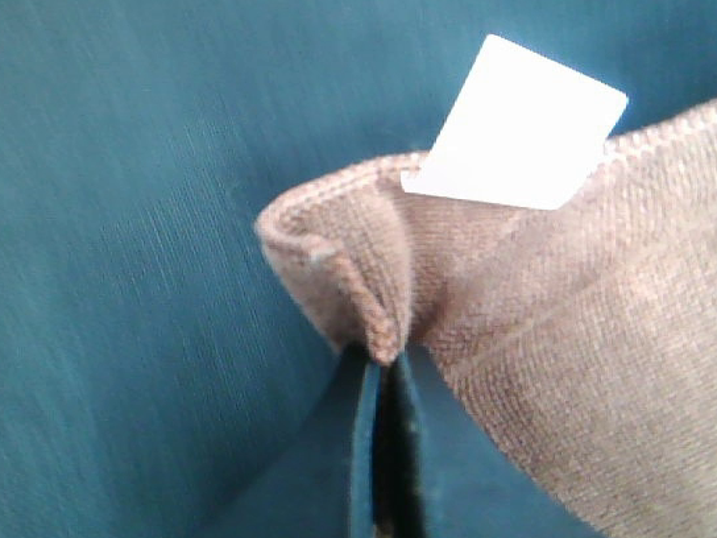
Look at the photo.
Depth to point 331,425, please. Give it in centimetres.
9.0 centimetres
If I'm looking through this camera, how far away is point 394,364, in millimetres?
109 millimetres
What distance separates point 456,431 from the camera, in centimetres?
8.8 centimetres
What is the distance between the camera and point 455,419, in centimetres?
9.1 centimetres
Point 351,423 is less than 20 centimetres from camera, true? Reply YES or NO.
YES
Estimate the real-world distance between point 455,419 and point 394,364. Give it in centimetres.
2.0 centimetres
